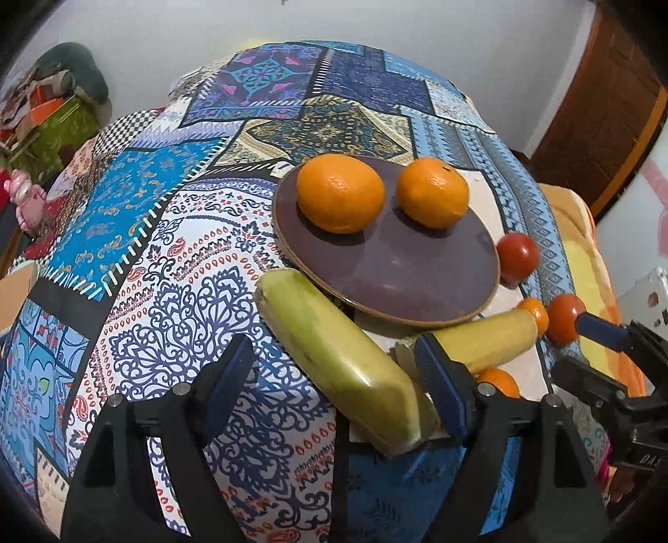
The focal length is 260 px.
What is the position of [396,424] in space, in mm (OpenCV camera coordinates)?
(26, 66, 93)

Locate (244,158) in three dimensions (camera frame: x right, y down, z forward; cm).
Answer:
(-9.8, -11.9, 24.7)

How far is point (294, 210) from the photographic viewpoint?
187mm

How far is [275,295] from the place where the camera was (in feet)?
0.417

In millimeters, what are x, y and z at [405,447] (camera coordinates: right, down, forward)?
(30, 77, 89)

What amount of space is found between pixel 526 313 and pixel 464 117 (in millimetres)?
391

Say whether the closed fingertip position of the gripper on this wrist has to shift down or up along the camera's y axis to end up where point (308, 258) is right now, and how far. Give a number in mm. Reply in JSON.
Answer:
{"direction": "up", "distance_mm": 41}

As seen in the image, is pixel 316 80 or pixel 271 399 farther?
pixel 316 80

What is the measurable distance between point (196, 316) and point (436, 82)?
1.965ft

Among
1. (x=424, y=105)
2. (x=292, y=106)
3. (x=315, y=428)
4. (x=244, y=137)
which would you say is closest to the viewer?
(x=315, y=428)

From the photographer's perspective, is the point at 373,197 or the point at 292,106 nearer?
the point at 373,197

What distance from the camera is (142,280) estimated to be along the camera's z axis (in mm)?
147

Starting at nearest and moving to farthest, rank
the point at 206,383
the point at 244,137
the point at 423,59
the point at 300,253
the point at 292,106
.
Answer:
the point at 206,383
the point at 300,253
the point at 244,137
the point at 292,106
the point at 423,59

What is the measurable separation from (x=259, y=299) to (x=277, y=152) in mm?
176

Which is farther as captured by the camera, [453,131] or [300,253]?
[453,131]

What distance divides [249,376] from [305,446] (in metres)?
0.048

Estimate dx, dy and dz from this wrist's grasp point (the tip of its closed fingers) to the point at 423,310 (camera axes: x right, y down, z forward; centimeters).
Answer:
(5.7, -0.9, 2.6)

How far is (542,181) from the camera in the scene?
150.7cm

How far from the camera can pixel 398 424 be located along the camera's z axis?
9.3 cm

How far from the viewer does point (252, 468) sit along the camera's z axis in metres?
0.089

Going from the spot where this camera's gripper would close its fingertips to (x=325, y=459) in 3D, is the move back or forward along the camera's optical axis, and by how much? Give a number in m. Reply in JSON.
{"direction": "back", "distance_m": 0.030}

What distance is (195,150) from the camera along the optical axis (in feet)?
0.902

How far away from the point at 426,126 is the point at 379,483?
42.3cm

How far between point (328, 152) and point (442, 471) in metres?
0.305

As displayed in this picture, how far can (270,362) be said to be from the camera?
13.2cm

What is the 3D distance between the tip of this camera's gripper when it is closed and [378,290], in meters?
0.049

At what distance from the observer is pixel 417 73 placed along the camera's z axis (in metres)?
0.419
